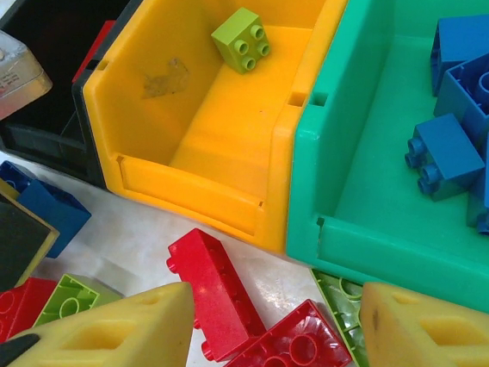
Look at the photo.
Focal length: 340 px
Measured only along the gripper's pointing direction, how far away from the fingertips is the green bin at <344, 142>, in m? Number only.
0.092
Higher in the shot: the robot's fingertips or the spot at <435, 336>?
The robot's fingertips.
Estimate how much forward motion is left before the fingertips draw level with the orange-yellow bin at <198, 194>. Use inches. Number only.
3.5
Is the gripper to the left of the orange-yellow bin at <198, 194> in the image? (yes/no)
No.
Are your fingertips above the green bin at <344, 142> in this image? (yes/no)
No.
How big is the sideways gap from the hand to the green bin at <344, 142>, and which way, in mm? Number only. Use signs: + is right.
+35
